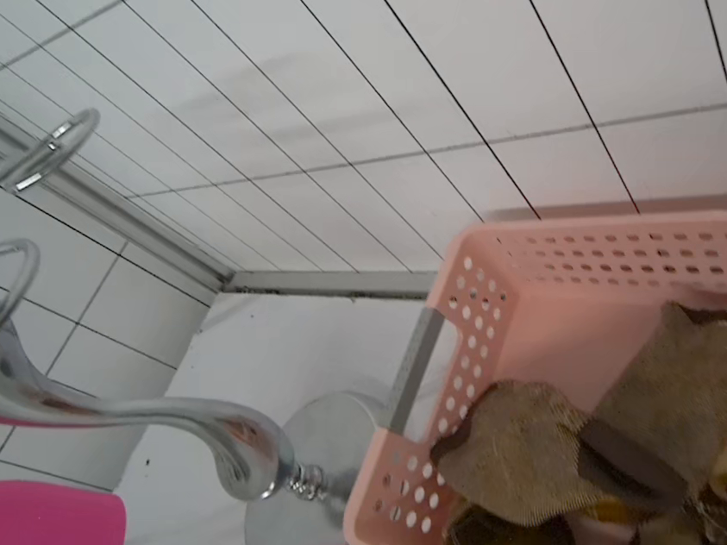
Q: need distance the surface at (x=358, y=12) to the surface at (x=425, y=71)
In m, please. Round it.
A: 0.05 m
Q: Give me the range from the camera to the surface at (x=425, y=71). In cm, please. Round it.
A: 34 cm
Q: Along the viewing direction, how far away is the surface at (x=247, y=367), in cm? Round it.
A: 67 cm
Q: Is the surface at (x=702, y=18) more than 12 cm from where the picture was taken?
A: yes
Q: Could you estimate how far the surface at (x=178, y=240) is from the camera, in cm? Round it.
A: 79 cm
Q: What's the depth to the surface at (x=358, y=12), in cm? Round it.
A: 33 cm
